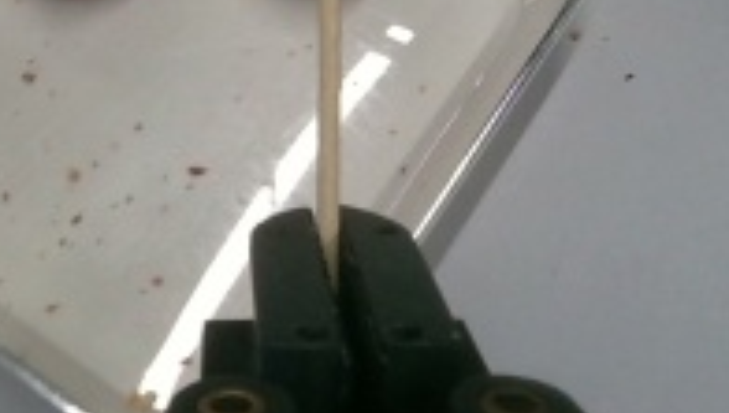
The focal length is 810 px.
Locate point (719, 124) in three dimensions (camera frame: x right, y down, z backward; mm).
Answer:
(75, -17, -188)

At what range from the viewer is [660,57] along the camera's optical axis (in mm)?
194

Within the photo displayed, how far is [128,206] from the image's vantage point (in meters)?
0.16

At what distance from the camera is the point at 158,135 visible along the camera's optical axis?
0.540ft

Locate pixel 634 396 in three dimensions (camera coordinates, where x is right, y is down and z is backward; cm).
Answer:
(5.0, 3.6, -15.9)

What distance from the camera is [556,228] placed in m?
0.17

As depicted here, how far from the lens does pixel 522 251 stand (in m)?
0.17

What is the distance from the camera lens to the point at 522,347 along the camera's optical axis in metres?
0.16

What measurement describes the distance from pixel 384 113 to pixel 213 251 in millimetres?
48

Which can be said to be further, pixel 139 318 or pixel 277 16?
pixel 277 16

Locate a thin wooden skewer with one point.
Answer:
[332,65]

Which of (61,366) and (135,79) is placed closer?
(61,366)

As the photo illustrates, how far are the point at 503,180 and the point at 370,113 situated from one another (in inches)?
1.23

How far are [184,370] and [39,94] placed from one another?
0.223ft

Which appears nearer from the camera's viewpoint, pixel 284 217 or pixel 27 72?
pixel 284 217

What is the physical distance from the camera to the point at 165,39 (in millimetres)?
175

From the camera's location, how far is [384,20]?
0.607ft

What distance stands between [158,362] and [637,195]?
0.10 m
